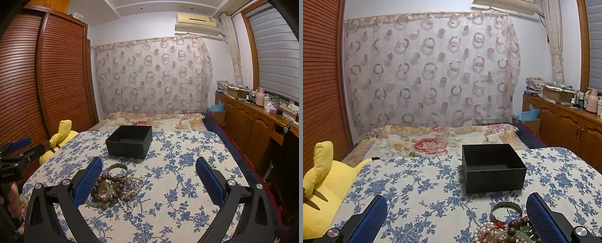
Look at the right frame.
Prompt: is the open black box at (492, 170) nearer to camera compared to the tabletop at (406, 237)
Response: No.

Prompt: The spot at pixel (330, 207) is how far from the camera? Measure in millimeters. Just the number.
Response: 404

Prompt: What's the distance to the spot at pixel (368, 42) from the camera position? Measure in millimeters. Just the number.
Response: 1886

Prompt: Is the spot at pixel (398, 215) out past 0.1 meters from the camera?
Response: Yes.

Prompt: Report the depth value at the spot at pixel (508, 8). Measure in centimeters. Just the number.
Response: 197.4

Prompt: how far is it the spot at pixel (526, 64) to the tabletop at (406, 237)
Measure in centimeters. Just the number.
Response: 252.8

